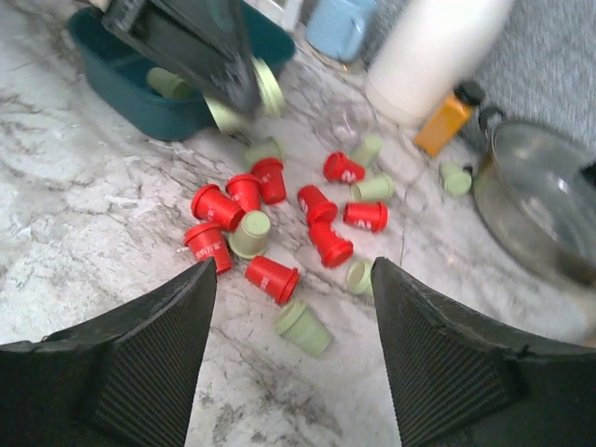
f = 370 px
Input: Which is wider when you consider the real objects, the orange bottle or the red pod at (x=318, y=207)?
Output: the orange bottle
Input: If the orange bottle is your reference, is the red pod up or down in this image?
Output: down
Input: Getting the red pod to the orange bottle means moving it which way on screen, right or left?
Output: right
